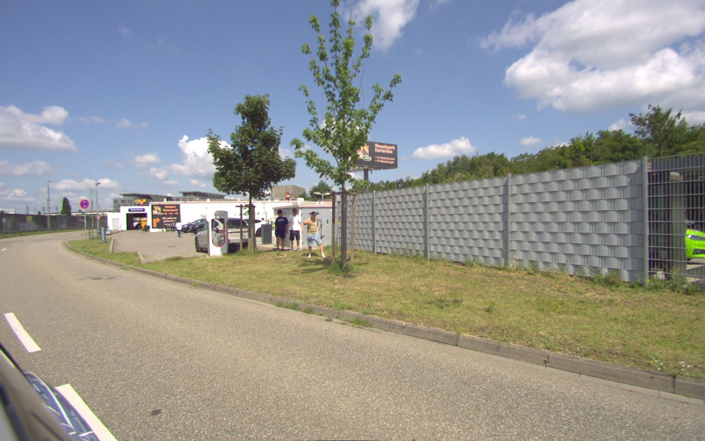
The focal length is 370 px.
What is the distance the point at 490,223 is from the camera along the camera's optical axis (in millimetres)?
8618

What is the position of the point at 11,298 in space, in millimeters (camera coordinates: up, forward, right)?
(-1656, 7907, -7251)

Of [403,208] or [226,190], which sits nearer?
[403,208]

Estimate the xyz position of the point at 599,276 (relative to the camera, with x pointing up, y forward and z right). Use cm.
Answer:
(-102, 667, 458)

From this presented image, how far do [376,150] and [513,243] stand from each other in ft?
38.3

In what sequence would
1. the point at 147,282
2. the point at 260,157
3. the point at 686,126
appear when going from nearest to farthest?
the point at 147,282 → the point at 260,157 → the point at 686,126

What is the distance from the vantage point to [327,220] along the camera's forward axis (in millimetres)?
16434

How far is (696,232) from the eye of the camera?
5482 millimetres

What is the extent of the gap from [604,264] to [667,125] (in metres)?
54.3

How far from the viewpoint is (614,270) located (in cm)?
641

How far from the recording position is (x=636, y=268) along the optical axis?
616 cm

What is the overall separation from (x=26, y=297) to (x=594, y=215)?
11.7 meters

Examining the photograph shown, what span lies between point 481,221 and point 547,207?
5.34ft

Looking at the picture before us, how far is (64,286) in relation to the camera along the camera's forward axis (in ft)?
30.9

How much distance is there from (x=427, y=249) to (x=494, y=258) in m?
2.23

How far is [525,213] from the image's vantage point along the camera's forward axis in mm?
7828

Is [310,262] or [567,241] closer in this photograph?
[567,241]

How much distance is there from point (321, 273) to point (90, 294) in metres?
5.21

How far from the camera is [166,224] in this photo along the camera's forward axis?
5620 centimetres

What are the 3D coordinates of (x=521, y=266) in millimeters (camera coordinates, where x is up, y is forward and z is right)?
(-984, 7927, 3783)

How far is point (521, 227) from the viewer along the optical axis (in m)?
7.92

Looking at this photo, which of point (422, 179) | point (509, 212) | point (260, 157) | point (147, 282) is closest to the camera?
point (509, 212)

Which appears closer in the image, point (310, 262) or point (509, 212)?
point (509, 212)
